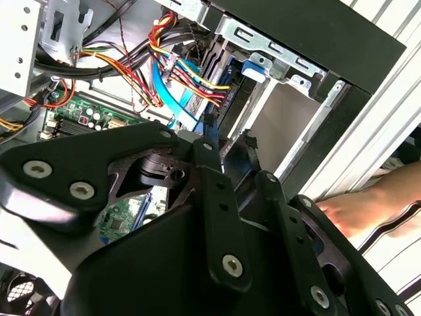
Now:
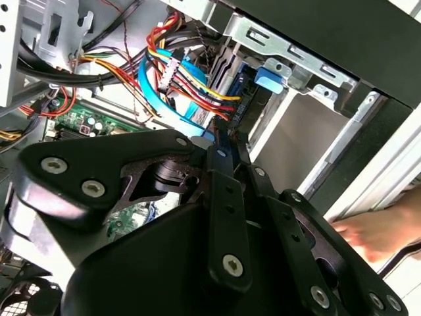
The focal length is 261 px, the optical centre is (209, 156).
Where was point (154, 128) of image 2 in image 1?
[148, 117]
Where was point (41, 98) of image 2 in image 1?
[43, 90]
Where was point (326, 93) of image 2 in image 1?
[302, 82]
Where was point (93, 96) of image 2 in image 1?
[90, 88]
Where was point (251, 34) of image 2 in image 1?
[238, 33]
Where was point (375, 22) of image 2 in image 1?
[338, 23]
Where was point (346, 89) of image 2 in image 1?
[318, 78]
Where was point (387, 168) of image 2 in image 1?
[362, 151]
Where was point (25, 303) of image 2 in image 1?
[31, 284]
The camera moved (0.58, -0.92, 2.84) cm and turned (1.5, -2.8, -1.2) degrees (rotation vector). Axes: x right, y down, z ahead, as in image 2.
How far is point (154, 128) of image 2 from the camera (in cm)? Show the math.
Match in image 1: (148, 117)
Lens distortion: small
With the camera's turn undone = (148, 117) rotated by (-1.5, 2.8, 1.2) degrees = (162, 123)
Disparity in x = 162 - 154 = 8 px, too small to triangulate
Depth by eye ≈ 33.2 cm
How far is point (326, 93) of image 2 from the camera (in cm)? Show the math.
Match in image 1: (302, 82)
Lens distortion: small
With the camera's turn undone = (302, 82) rotated by (-1.5, 2.8, 1.2) degrees = (317, 90)
Disparity in x = 317 - 326 = -9 px, too small to triangulate
Depth by eye ≈ 16.5 cm
